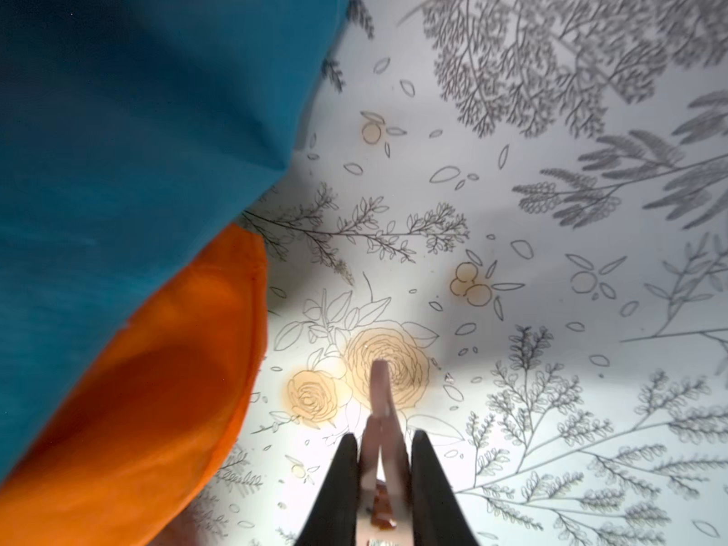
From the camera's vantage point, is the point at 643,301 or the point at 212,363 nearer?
the point at 212,363

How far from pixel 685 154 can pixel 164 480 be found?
0.17 meters

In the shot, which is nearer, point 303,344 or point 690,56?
point 690,56

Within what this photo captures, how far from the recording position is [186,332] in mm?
78

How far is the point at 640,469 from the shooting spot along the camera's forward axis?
113mm

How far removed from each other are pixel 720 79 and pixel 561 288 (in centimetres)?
7.2

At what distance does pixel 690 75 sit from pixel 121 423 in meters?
0.17

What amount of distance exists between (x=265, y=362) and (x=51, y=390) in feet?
0.34

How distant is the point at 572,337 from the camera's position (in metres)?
0.11

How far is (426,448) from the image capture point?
0.254 ft

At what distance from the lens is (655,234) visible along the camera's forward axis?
9.7cm

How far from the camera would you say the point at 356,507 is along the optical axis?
0.07 meters

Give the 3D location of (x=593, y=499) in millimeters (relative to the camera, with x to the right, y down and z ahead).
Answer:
(95, 88, 120)

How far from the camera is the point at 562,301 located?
11.0 cm

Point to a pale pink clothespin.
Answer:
[379,387]

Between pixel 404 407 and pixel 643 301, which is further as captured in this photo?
pixel 404 407

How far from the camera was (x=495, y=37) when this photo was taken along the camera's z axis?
100 millimetres

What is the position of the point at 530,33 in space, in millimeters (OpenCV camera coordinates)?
(54, -73, 97)
